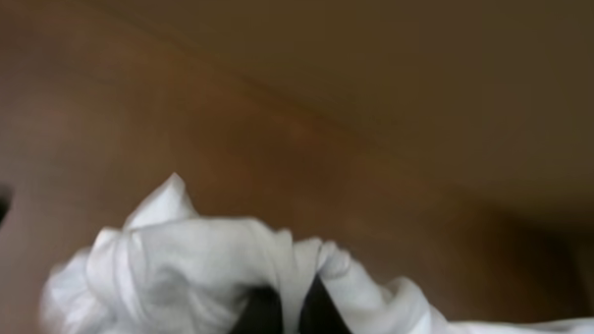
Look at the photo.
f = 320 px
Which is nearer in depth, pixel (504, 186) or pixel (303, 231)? pixel (303, 231)
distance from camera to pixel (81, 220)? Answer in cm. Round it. 34 cm
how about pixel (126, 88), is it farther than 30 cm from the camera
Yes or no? yes
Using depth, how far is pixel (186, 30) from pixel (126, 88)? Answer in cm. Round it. 11 cm
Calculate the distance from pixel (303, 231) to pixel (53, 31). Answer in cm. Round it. 43 cm
